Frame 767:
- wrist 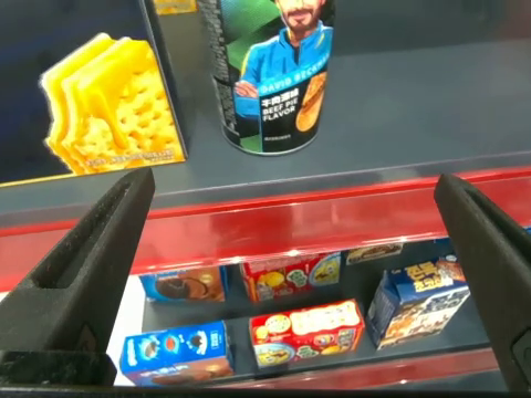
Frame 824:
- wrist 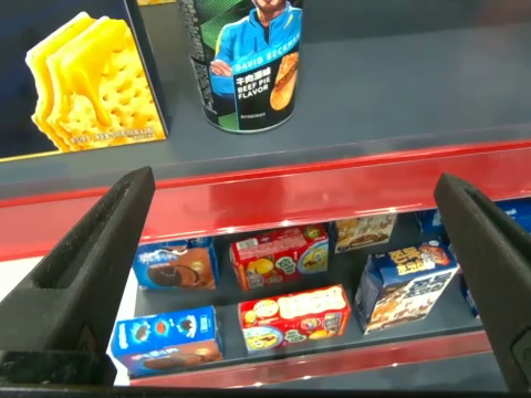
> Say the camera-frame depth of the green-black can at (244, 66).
About 20.2 cm.
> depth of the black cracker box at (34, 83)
19.1 cm, roughly.
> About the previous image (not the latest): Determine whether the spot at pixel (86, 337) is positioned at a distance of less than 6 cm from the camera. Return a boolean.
False
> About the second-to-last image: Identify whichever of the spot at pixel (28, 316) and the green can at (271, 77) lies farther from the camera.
Farther: the green can at (271, 77)
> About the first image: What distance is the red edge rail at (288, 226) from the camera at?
The red edge rail at (288, 226) sits about 21.0 cm away.
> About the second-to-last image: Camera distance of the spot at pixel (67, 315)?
Around 7.3 cm.
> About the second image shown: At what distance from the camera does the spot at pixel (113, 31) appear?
Roughly 18.0 cm.
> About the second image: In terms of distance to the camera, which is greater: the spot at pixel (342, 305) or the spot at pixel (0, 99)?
Looks like the spot at pixel (342, 305).
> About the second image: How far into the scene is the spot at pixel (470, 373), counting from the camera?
53.3 cm.
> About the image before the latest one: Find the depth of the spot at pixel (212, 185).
20.7 cm from the camera.
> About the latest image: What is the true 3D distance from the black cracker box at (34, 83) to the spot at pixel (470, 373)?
They're about 63.9 cm apart.
